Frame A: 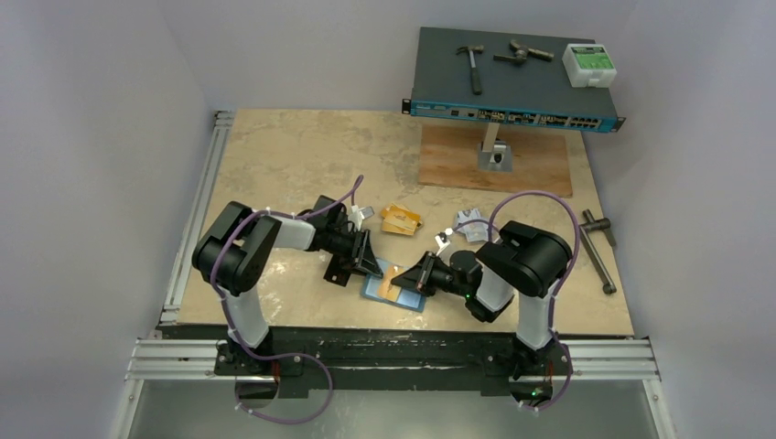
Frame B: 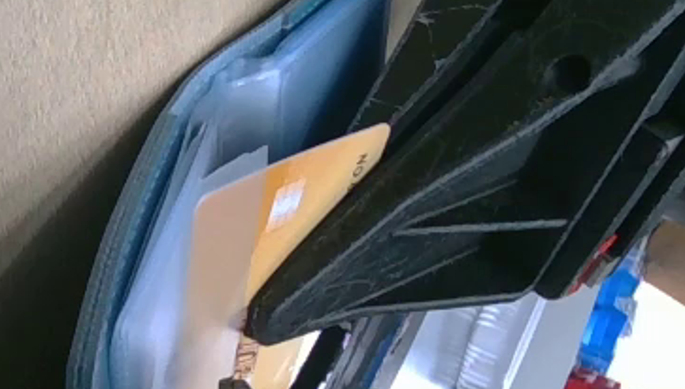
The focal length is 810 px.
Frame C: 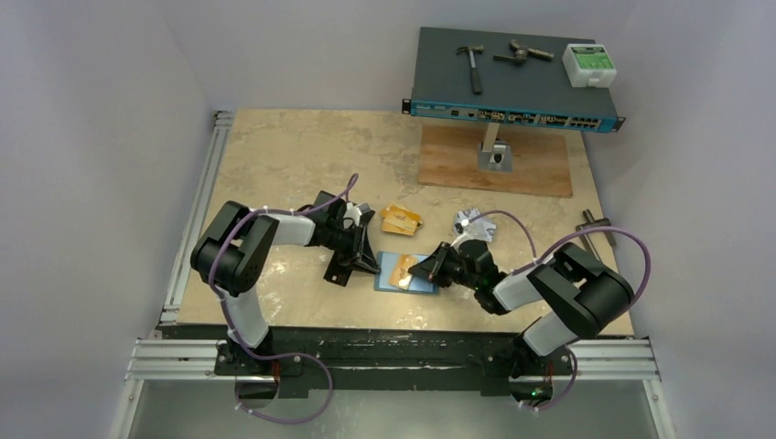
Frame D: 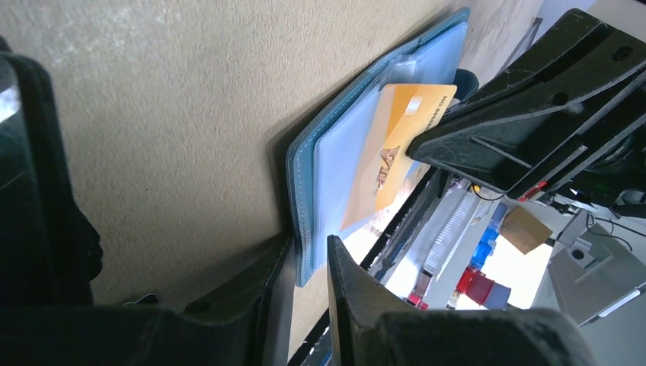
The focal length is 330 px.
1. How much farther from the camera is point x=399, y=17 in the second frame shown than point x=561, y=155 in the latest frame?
7.3 cm
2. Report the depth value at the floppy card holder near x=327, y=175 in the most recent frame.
around 12.8 cm
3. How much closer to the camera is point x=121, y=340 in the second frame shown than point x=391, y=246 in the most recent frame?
23.8 cm
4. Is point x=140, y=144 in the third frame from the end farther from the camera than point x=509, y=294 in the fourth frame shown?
no
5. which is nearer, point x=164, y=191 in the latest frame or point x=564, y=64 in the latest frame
point x=164, y=191 in the latest frame
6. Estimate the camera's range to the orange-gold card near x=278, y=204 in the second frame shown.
around 15.4 cm
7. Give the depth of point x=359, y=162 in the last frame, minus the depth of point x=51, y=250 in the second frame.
2.8 cm
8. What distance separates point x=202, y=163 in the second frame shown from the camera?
around 14.4 cm
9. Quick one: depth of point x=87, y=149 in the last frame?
around 6.3 cm
